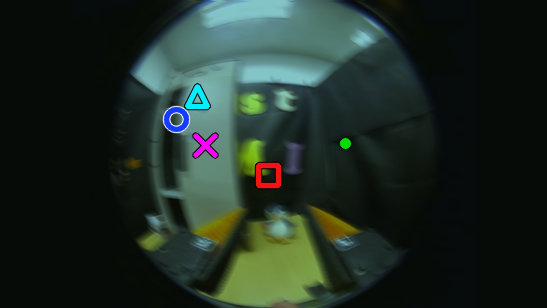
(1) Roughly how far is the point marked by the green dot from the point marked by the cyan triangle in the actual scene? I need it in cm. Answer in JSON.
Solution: {"answer_cm": 116.4}
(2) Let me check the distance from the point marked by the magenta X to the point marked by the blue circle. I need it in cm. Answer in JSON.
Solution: {"answer_cm": 39.7}
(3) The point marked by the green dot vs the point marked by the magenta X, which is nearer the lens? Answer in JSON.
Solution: {"answer": "point marked by the magenta X"}
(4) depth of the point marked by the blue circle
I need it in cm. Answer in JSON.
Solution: {"answer_cm": 53.4}
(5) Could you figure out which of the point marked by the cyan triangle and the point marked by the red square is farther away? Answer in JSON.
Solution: {"answer": "point marked by the red square"}
